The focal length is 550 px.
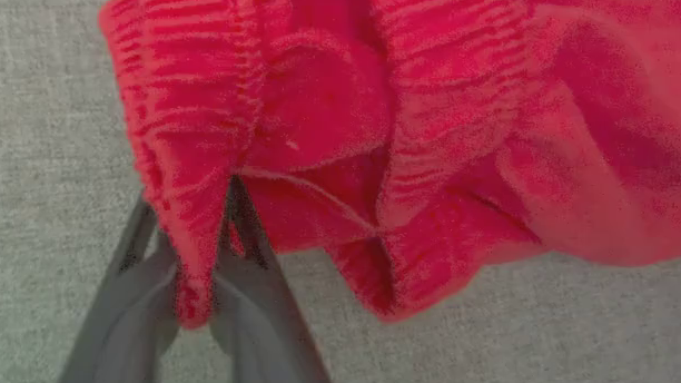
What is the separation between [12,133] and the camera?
4.25 inches

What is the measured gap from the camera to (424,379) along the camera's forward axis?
0.138 metres

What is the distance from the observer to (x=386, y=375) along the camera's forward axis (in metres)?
0.135

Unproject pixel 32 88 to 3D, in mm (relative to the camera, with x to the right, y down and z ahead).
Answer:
(-68, -22, 110)

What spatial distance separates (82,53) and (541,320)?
0.129 meters

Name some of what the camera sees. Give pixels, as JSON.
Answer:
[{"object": "gathered waistband", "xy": [183, 89]}, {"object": "shorts", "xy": [617, 55]}]

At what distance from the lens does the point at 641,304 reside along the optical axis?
0.166 meters

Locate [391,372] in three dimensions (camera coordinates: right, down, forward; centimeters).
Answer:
(1.0, 4.0, 13.5)

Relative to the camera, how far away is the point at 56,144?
0.112 metres

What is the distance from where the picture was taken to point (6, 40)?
0.108 metres

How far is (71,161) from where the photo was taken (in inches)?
4.43

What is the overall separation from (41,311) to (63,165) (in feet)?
0.101

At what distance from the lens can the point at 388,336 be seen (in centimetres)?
13.6
